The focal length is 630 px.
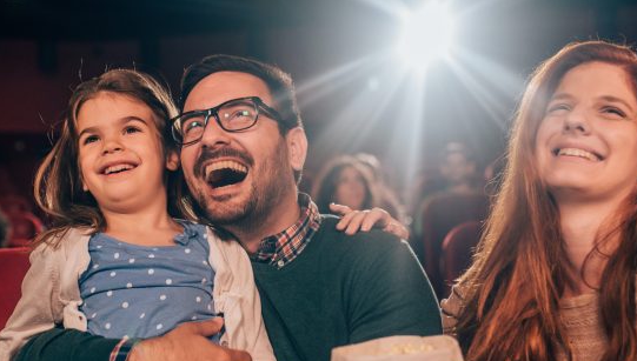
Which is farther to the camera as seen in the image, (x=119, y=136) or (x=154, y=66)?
(x=154, y=66)

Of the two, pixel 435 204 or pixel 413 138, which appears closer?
pixel 435 204

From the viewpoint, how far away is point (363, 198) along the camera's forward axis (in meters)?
4.11

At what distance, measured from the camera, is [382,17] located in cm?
1088

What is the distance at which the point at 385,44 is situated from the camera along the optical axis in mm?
11355

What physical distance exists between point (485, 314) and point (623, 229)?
14.6 inches

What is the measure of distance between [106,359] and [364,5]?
9950 millimetres

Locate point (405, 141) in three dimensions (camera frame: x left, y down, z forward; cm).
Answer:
(-173, -77, 1261)

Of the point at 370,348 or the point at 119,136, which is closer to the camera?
the point at 370,348

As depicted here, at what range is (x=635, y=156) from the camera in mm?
1468

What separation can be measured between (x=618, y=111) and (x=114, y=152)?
119 centimetres

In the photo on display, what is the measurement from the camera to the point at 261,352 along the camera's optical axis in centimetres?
144

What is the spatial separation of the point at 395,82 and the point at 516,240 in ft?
35.3

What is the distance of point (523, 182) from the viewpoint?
1626 millimetres

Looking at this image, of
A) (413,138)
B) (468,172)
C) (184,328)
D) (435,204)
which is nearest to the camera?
(184,328)

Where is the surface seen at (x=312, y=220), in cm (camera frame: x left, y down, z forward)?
(2, 11, 170)

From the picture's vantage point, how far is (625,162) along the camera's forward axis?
1.46 metres

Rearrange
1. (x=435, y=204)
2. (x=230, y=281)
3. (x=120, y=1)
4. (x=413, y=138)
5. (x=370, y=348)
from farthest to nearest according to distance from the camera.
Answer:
1. (x=413, y=138)
2. (x=120, y=1)
3. (x=435, y=204)
4. (x=230, y=281)
5. (x=370, y=348)

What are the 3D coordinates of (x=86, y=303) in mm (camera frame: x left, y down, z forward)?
(541, 289, 1434)

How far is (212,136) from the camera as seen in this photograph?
162cm

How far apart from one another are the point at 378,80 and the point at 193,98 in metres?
10.4

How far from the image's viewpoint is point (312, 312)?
1502 mm

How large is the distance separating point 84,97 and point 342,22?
33.2ft
